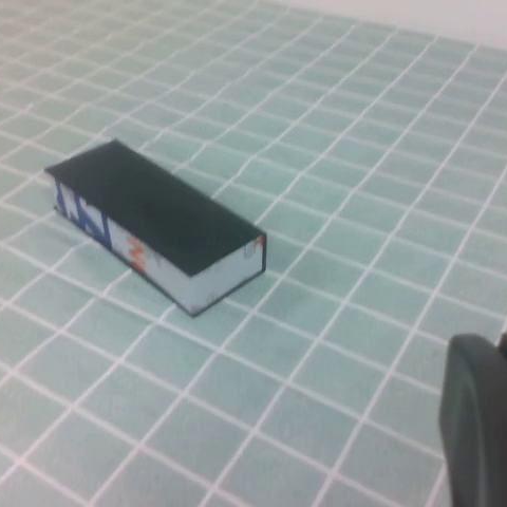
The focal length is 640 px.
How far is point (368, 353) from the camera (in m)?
0.404
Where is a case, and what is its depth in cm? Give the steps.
Pixel: (156, 211)
Edges: (122, 260), (184, 182)
Size in the image = √((184 − 122)² + (260 − 182)²) = 100 px
True size ≈ 7.4 cm
Distance from the camera = focal length × true size / size in the image = 640 × 7.4 / 100 = 47.4 cm
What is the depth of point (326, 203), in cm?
52.8
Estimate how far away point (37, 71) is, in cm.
70.5
